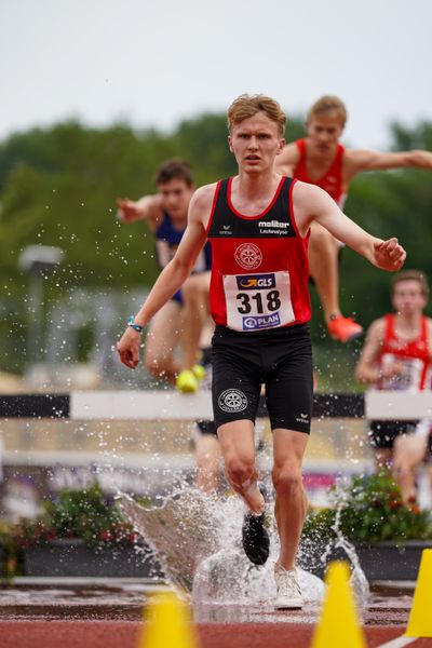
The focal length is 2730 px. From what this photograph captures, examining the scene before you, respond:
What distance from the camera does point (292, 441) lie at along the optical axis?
1371cm

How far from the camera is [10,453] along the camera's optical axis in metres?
25.6

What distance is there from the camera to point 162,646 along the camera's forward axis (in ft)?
26.8

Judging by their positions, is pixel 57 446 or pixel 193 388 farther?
pixel 57 446

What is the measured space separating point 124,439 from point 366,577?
6.55 meters

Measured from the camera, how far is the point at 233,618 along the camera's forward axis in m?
13.6

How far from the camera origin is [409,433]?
21.0m

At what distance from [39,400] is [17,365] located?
7.33 meters

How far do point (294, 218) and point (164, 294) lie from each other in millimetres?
1200

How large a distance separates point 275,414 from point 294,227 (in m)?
0.96

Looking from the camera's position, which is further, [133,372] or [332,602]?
[133,372]

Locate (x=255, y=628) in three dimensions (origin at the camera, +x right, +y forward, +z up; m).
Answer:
(0.16, 11.41, -1.27)

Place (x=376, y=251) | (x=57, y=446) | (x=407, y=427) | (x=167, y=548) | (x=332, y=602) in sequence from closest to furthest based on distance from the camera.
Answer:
(x=332, y=602) → (x=376, y=251) → (x=167, y=548) → (x=407, y=427) → (x=57, y=446)

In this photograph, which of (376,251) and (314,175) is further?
(314,175)

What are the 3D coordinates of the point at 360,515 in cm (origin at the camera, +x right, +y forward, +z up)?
(101, 1902, -134)

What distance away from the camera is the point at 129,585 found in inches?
715

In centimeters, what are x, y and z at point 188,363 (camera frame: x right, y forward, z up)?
(-22, 2141, -31)

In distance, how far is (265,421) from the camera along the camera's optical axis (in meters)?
20.5

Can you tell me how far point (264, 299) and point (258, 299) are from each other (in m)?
0.03

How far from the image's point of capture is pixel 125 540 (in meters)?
19.3

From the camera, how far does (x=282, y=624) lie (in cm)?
1174

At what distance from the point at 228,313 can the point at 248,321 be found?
13 cm

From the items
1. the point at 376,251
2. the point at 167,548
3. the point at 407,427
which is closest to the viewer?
the point at 376,251
